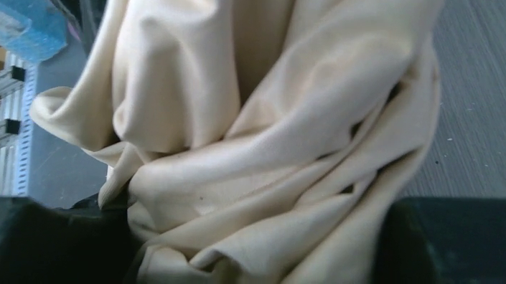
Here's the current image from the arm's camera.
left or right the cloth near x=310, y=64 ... Right.
